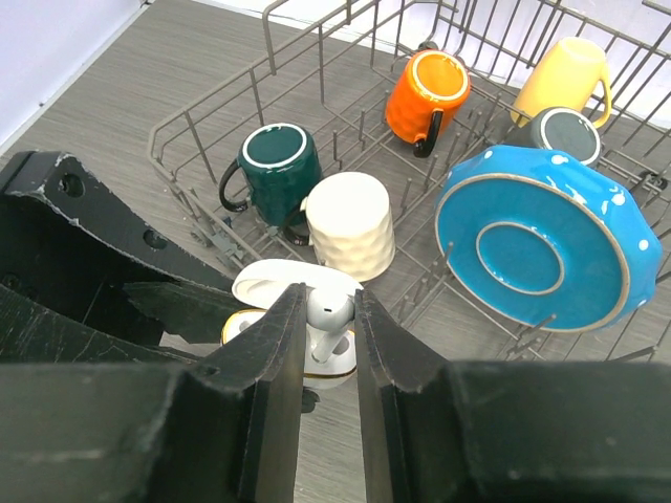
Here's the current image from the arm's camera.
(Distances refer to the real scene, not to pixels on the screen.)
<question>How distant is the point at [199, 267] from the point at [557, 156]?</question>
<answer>26.6 cm</answer>
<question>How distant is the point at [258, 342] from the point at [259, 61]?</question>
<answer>42.0 cm</answer>
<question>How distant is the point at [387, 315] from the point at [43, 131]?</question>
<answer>67.6 cm</answer>
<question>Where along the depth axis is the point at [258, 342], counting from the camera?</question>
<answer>9.4 cm</answer>
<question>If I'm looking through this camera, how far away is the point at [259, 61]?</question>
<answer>44.2 cm</answer>
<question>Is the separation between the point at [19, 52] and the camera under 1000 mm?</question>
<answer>yes</answer>
